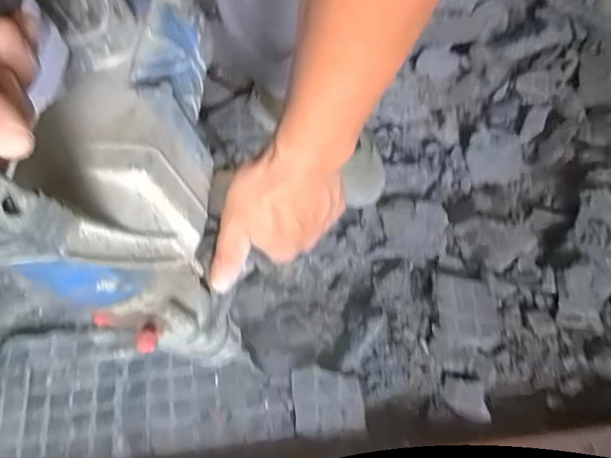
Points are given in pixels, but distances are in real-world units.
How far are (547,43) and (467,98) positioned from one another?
0.650 feet

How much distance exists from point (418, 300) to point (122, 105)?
1.474 feet

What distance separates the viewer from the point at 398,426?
1.747ft

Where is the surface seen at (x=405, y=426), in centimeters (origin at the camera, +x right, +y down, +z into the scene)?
(11.7, 23.2, 53.3)

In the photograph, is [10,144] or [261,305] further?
[261,305]

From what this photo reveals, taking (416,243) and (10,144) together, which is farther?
(416,243)

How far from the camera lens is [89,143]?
24.9 centimetres

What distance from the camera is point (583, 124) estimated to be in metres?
0.699

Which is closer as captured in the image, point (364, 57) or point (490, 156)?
point (364, 57)

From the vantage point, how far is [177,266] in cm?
29.8

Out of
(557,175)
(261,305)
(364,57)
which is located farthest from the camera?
(557,175)

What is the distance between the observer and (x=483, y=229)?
0.632m

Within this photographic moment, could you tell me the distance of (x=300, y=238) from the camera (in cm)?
35.8

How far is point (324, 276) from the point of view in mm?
608

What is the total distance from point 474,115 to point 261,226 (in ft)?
1.827

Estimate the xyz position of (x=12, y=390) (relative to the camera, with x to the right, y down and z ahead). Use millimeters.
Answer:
(-359, 198, 528)

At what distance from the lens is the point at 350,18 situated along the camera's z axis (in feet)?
0.688

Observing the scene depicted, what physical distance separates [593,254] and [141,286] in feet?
1.881

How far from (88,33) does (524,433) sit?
1.866 feet

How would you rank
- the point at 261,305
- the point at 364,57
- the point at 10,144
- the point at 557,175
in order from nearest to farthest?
the point at 10,144, the point at 364,57, the point at 261,305, the point at 557,175

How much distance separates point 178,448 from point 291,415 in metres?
0.136

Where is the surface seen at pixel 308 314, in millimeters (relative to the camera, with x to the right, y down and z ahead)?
(3, 114, 598)

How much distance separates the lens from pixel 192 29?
33.2cm
